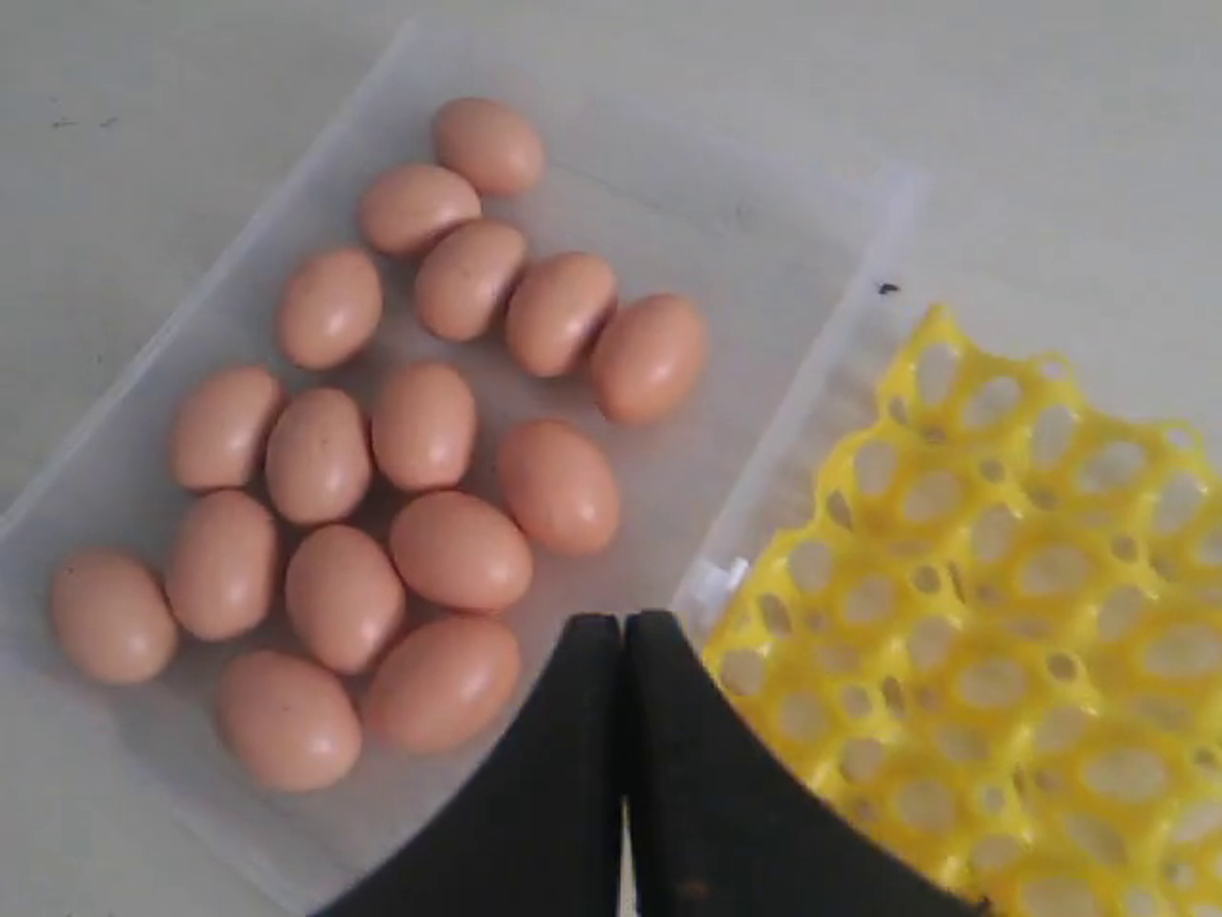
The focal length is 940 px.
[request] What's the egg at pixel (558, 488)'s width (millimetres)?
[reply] 42 millimetres
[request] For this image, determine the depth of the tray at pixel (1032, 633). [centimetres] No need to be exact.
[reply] 33 centimetres
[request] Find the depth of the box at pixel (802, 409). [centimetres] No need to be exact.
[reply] 40 centimetres
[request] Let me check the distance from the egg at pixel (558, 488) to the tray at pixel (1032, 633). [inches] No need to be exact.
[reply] 7 inches
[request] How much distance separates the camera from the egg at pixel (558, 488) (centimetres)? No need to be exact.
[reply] 35 centimetres
